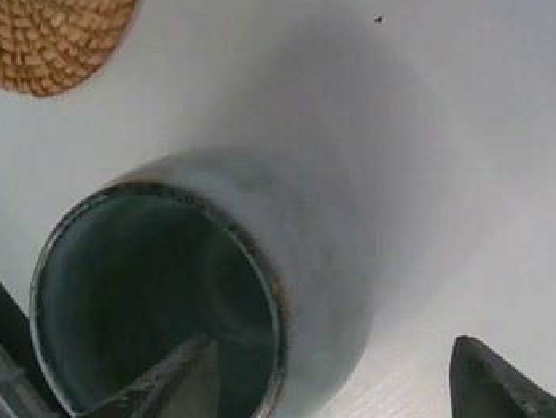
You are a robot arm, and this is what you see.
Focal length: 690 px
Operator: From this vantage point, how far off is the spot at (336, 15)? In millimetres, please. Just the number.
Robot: 247
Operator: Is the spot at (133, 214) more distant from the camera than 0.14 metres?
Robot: Yes
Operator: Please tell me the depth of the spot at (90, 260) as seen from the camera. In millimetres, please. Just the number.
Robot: 210
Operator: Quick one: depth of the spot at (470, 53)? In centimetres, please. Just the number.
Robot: 23.0
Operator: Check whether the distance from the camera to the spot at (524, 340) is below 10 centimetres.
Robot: No
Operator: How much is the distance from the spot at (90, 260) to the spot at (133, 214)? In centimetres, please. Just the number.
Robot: 1.9
